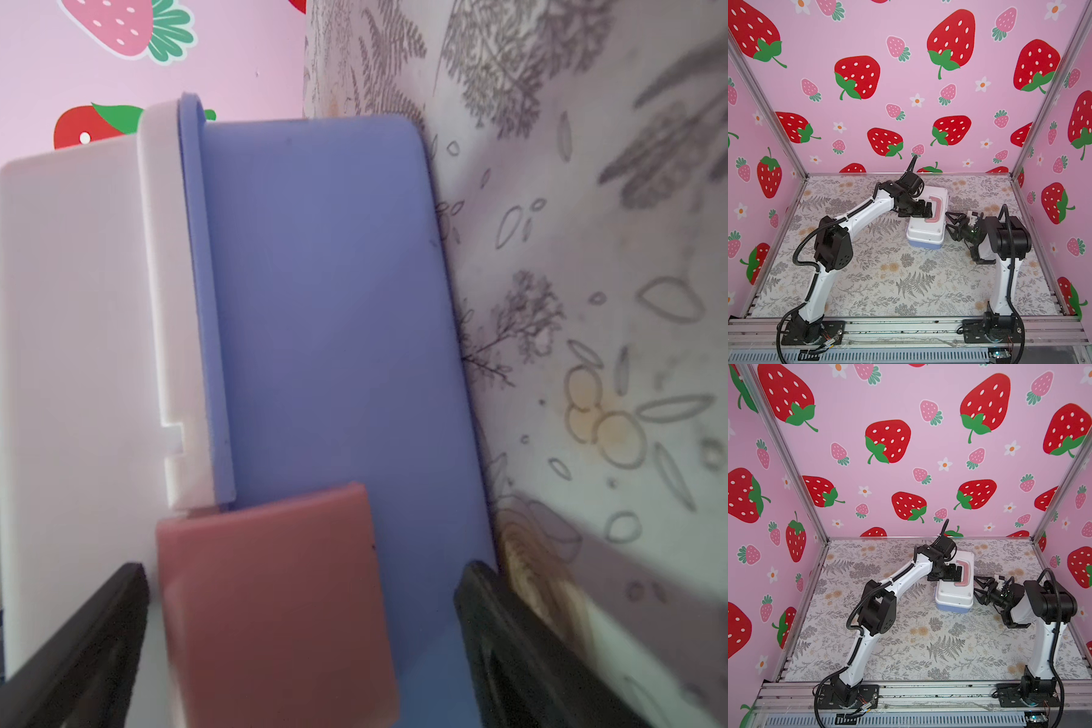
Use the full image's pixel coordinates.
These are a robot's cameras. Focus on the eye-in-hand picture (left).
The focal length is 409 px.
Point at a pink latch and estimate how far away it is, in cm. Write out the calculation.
Pixel: (271, 605)
Edges: (165, 637), (383, 604)
Size in the image = √((383 − 165)² + (637 − 604)²) = 220 px
Real size ≈ 4.8 cm
Depth = focal length × real size / size in the image = 409 × 4.8 / 220 = 8.9 cm
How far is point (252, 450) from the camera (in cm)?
9.8
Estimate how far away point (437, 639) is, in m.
0.097
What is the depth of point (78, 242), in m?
0.106
